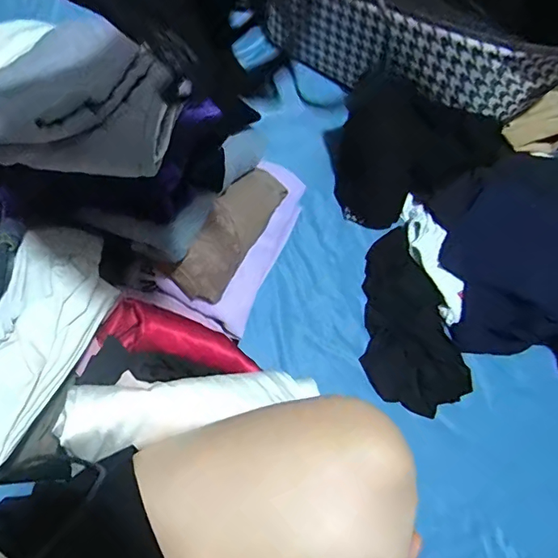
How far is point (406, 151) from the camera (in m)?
0.644
